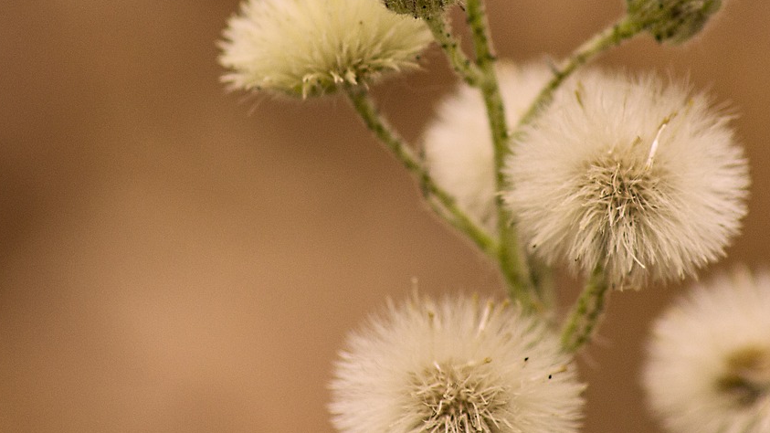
What's the z-distance of the white seed pod @ 628,180 from the camera, in metres?
=> Measured from the camera, the white seed pod @ 628,180 is 0.083m away.
Judging from the image, how far is the plant branch @ 500,146 from the point at 692,221, in metres?
=> Taking depth into account, the plant branch @ 500,146 and the point at 692,221 are 0.013m apart.
How far is the point at 692,221 from me, looking through this camera, in metres?
=> In camera coordinates, the point at 692,221 has a depth of 0.082m.
How far would I have to move to get from the point at 698,349 to the white seed pod @ 628,180 in a straight line, in metres?
=> Between the point at 698,349 and the white seed pod @ 628,180, the distance is 0.031m.
